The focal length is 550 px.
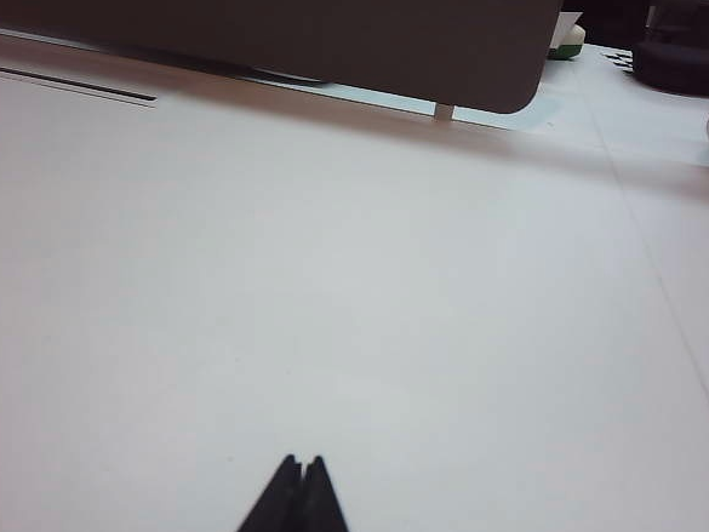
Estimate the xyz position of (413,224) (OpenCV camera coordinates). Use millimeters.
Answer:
(50, -35, 465)

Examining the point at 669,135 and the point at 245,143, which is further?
the point at 669,135

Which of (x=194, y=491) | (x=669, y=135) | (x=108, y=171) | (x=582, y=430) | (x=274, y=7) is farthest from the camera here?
(x=669, y=135)

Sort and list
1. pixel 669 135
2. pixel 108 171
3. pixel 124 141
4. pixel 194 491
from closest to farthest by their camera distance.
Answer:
pixel 194 491
pixel 108 171
pixel 124 141
pixel 669 135

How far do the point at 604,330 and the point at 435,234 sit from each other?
0.148 meters

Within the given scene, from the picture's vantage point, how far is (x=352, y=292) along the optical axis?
1.229 ft

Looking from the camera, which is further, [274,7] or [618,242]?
[274,7]

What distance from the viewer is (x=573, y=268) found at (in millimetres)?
437

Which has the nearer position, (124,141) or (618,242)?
(618,242)

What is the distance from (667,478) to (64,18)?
0.843 m

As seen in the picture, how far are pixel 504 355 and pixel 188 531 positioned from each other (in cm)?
20.3

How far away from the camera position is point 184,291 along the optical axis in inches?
13.89

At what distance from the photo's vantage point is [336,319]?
1.144 feet

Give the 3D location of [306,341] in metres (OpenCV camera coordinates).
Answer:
(-0.029, 0.045, 0.328)

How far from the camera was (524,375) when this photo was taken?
32.6 centimetres

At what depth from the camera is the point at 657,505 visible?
26.1 cm

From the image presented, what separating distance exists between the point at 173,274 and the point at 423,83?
44.3cm

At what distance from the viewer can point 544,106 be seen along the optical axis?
0.821 metres

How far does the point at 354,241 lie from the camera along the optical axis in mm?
431

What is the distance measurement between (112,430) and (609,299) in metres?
0.338

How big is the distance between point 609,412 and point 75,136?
1.662ft

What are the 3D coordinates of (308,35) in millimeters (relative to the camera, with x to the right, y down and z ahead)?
(-57, -284, 683)

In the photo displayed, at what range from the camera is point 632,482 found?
27.1 centimetres
